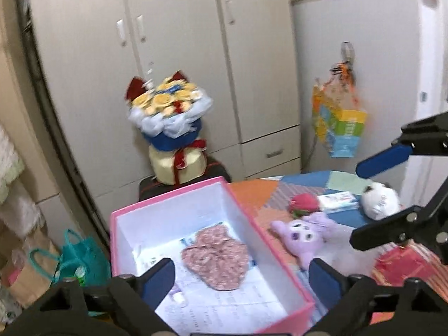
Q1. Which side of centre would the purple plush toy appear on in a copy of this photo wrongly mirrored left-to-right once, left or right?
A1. Left.

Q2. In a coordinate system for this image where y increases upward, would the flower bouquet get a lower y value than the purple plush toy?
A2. No.

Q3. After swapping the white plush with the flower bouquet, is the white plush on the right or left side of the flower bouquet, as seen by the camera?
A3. Left.

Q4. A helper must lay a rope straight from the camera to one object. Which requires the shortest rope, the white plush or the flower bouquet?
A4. The white plush.

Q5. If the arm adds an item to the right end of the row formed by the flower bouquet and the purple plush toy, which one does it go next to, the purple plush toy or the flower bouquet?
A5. The purple plush toy.

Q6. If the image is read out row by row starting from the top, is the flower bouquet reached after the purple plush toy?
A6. No.

